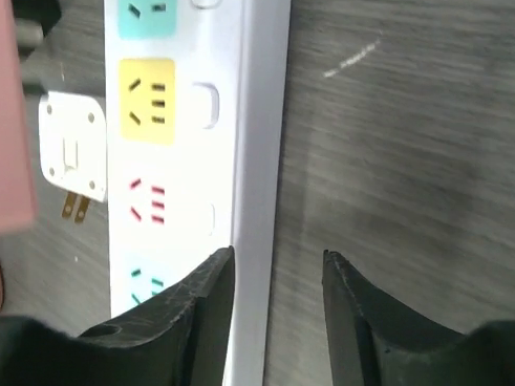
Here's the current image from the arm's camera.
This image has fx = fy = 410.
Along the image's horizontal, which way should someone push the white adapter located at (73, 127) to move it toward the power strip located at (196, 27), right or left?
1. left
2. right
2
If I tell someone standing where the camera is to look right of the power strip to find the white adapter, is that correct advice?
1. no
2. yes
1
If the power strip and the white adapter were towed in a line straight toward the camera, would the white adapter be in front?
1. no
2. yes
1
Which is safer from a crop that removes the top part of the photo, the power strip or the white adapter?
1. the white adapter
2. the power strip
1
